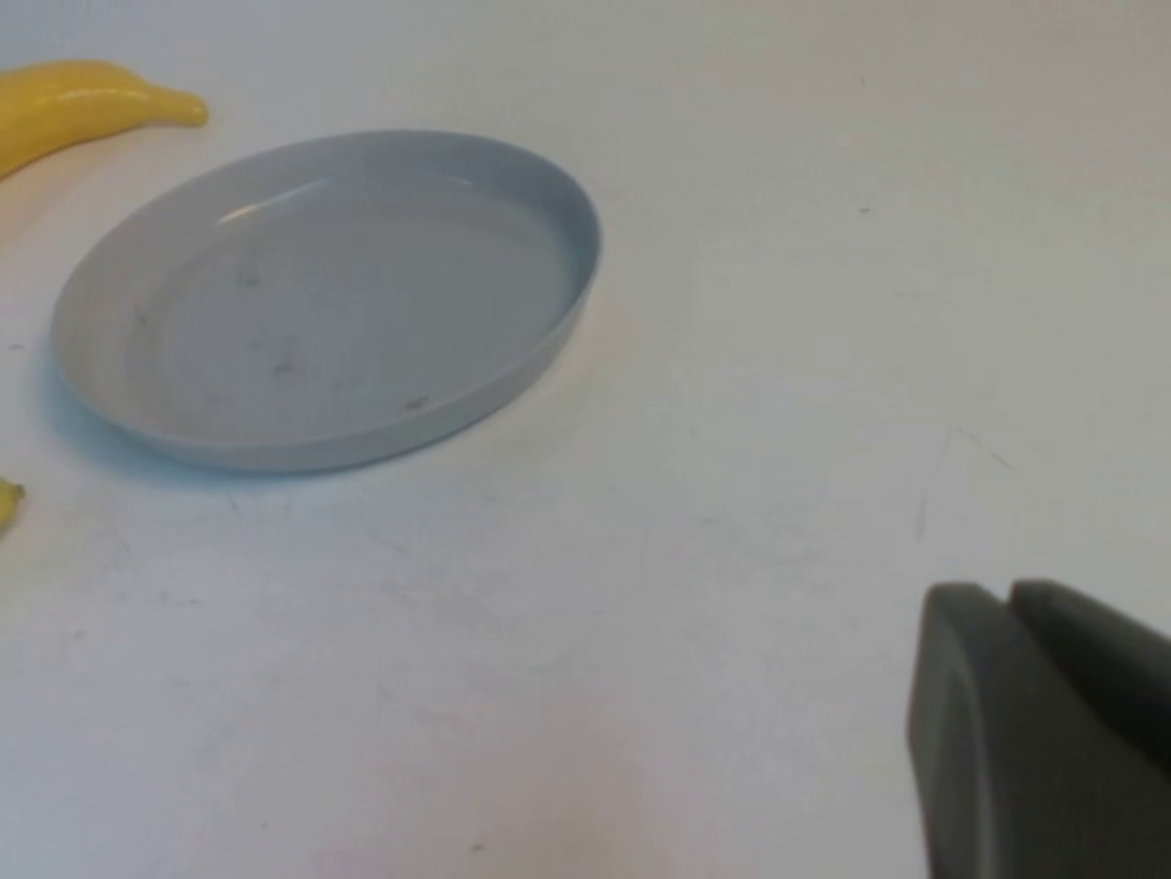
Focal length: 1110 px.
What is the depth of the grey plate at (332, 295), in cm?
36.5
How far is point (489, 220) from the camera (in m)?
0.42
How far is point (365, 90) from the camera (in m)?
0.53
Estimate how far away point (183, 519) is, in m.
0.32
